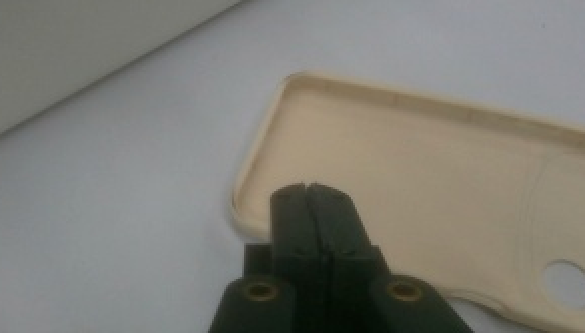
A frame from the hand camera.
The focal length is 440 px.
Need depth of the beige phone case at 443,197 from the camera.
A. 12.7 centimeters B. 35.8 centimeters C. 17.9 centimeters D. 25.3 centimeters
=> C
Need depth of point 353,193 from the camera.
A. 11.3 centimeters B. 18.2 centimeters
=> B
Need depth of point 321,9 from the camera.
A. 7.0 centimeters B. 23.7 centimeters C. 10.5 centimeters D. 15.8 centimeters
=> B
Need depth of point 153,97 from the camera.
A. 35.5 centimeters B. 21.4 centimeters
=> B
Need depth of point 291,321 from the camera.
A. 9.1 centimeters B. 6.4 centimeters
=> B
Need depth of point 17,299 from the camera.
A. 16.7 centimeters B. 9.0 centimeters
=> A
